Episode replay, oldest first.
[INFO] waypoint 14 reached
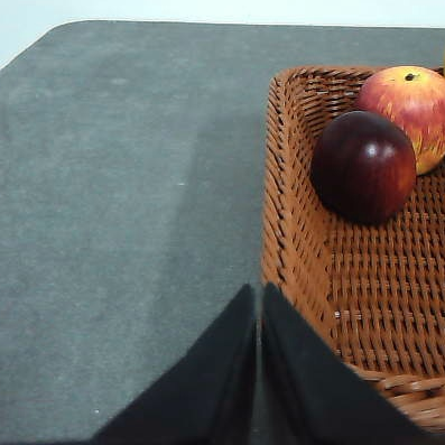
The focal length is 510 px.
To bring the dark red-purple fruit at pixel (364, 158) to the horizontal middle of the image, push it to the left.
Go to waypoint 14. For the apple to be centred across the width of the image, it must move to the left.
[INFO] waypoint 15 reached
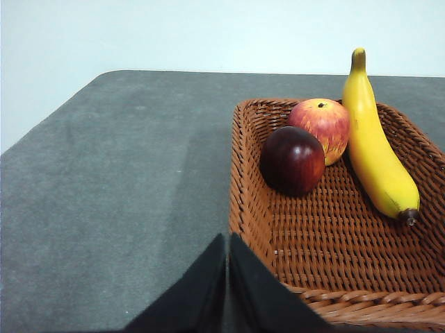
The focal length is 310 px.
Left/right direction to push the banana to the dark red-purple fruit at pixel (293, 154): left.
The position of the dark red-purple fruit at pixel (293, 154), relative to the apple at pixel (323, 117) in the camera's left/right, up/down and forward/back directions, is 0.041 m left, 0.041 m down and 0.041 m back.
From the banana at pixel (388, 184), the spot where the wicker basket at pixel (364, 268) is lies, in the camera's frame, 0.037 m left, 0.064 m down and 0.035 m back.
